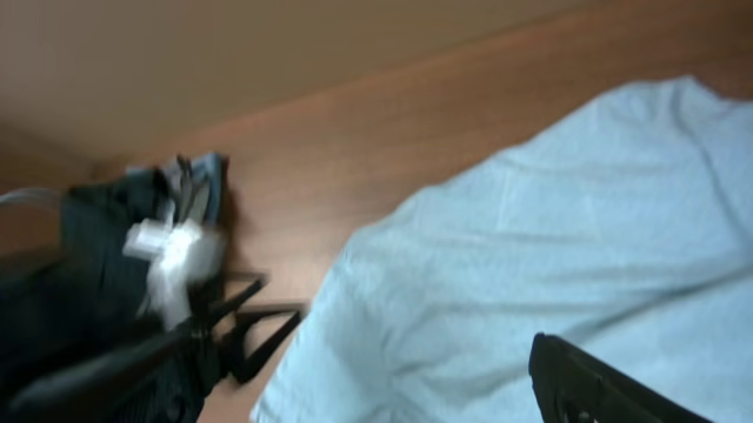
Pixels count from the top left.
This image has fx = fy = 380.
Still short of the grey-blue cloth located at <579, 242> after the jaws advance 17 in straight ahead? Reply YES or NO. NO
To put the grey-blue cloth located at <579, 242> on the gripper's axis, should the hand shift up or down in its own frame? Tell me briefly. It's down in the gripper's frame.
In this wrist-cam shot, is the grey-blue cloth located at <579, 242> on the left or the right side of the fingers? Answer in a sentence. Compared with the jaws, the grey-blue cloth located at <579, 242> is off to the right.
